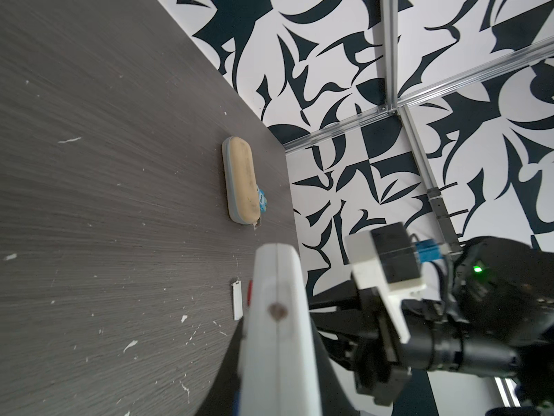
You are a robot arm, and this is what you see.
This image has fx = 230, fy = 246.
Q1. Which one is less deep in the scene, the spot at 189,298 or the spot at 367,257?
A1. The spot at 367,257.

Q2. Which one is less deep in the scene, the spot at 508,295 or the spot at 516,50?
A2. The spot at 508,295.

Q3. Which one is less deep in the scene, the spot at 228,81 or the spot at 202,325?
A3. The spot at 202,325.

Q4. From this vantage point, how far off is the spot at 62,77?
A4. 24.4 centimeters.

